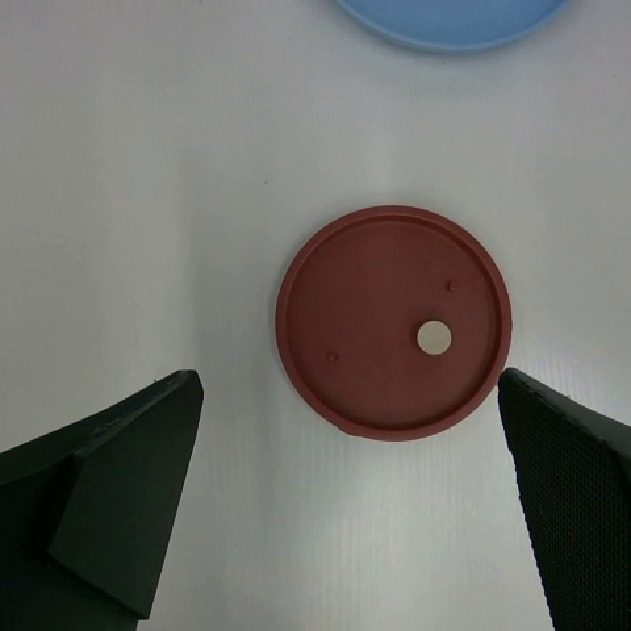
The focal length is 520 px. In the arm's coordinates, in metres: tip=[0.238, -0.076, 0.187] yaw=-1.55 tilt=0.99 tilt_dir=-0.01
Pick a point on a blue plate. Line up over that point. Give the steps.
Blue plate: pixel (427, 25)
Going straight down, the gripper lands at: (338, 380)
Gap right in the image ≈ 0.060 m
Gap up in the image ≈ 0.234 m
Image right, in the arm's axes = (cos(yaw), sin(yaw)) = (cos(-1.55), sin(-1.55)) = (0.021, -1.000)
Image up, in the arm's axes = (-sin(yaw), cos(yaw)) = (1.000, 0.021)
Move = gap right * image right + gap up * image up = 0.060 * (0.021, -1.000) + 0.234 * (1.000, 0.021) = (0.235, -0.055) m
Goal = tip + move = (0.238, -0.076) + (0.235, -0.055) = (0.473, -0.131) m
Distance to move = sqrt(0.235^2 + (-0.055)^2) = 0.241 m
Already lined up (within 0.02 m)? 0.241 >= 0.02, so no
